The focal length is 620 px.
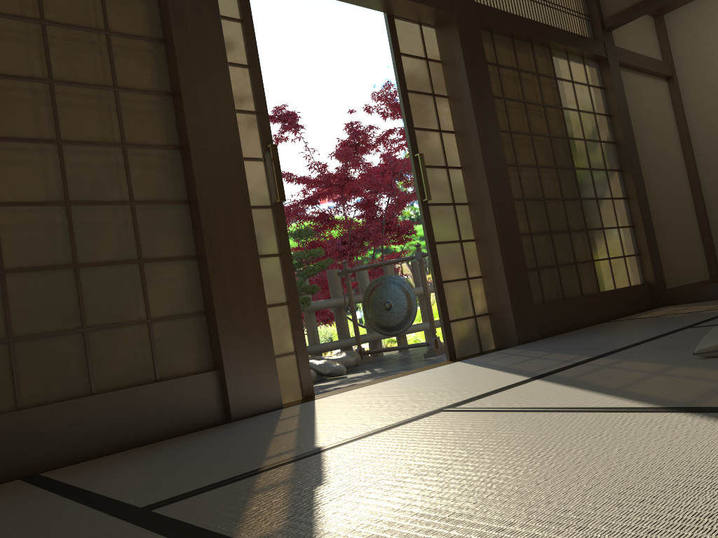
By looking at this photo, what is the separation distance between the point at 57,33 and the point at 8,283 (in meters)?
1.05

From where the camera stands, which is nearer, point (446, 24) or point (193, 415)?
point (193, 415)

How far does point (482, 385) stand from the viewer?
2.38m

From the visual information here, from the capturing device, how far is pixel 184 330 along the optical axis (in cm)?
265

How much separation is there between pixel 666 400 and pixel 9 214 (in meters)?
2.26

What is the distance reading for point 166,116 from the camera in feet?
9.09

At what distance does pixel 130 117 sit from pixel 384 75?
9.16 metres

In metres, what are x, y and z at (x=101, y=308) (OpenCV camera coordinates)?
(-1.02, 0.16, 2.45)

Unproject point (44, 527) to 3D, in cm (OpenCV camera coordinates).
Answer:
(-68, 56, 135)

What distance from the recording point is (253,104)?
3214mm

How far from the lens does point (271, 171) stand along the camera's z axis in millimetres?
3200

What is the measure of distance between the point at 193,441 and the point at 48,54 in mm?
1633

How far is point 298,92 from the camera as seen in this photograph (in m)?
10.8

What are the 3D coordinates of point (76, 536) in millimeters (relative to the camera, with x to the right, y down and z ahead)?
(-565, 535, 1243)

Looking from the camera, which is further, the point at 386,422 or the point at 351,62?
the point at 351,62

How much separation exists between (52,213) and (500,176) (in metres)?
2.78

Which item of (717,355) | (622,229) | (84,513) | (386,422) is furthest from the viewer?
(622,229)

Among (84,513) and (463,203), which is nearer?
(84,513)

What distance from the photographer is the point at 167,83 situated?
280 centimetres

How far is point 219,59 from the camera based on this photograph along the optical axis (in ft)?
9.47

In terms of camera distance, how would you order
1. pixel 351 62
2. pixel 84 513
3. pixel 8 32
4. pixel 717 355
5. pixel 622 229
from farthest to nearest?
pixel 351 62, pixel 622 229, pixel 8 32, pixel 717 355, pixel 84 513

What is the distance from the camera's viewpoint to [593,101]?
5.34 m

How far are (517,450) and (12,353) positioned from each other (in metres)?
1.82
